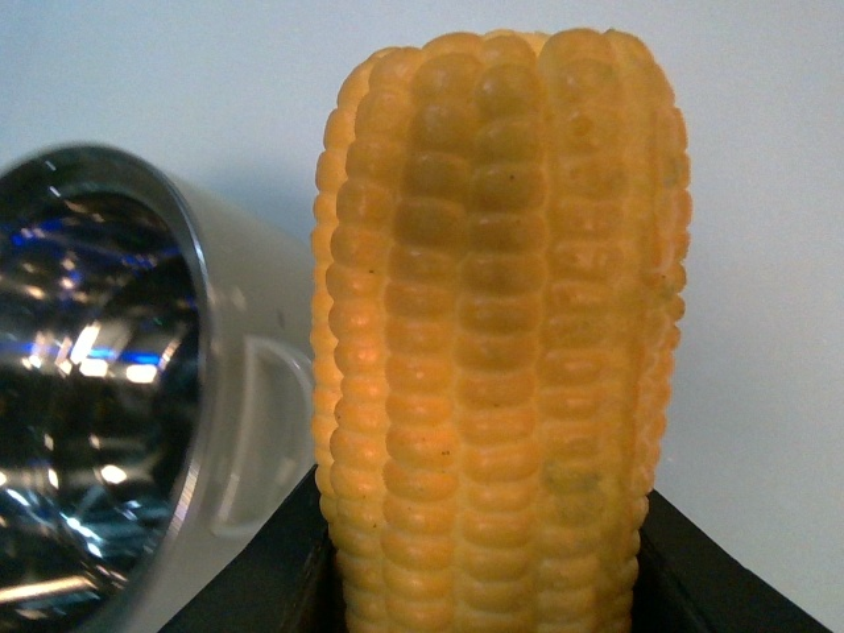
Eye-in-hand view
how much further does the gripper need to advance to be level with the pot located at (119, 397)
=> 18.2cm
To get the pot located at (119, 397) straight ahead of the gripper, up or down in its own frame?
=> down
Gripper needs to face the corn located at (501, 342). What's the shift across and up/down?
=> right by 0.1cm / up by 3.7cm
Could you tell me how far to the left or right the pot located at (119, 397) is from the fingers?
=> left by 19.8cm
